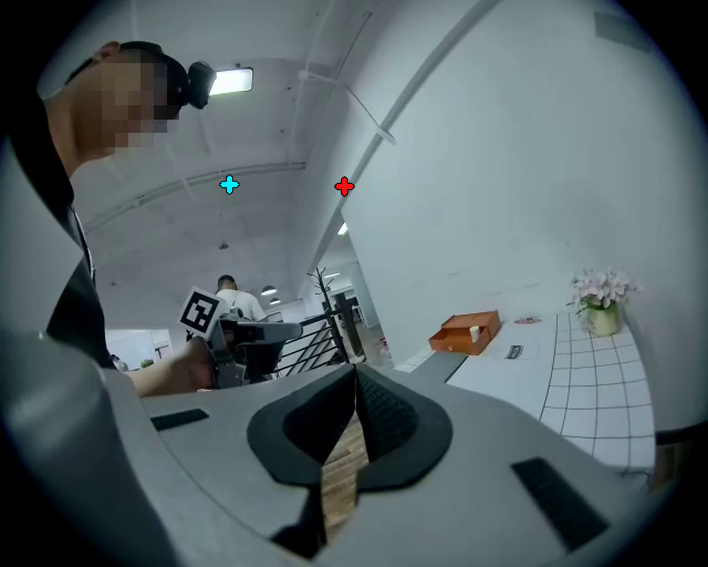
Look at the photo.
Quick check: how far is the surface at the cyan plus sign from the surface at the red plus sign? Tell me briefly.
About 2.24 m apart.
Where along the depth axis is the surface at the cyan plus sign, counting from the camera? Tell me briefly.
Maybe 2.20 m.
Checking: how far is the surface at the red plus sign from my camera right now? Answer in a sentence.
It's 1.54 m away.
